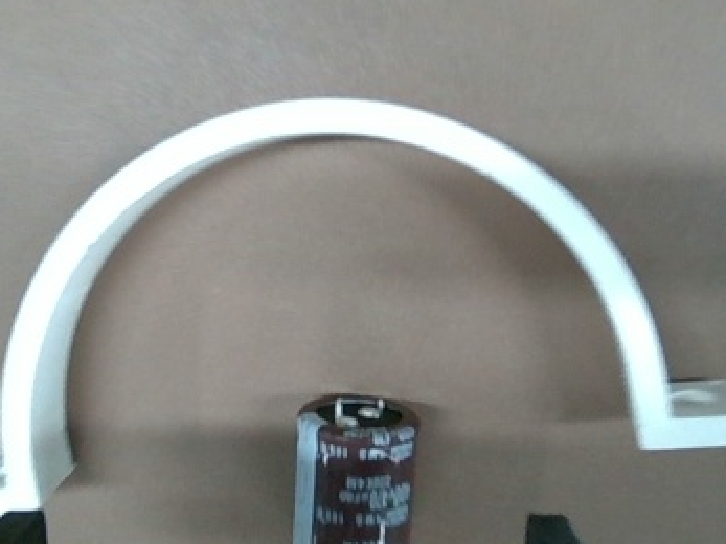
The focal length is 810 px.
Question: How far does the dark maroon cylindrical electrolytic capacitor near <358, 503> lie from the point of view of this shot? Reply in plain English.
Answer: About 194 mm.

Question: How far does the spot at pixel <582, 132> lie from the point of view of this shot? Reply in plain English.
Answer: About 202 mm.

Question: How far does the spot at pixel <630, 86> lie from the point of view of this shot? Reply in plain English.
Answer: About 199 mm.

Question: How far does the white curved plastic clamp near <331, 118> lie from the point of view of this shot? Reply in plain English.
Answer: About 183 mm.

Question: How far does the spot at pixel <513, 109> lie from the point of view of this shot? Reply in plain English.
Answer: About 202 mm.

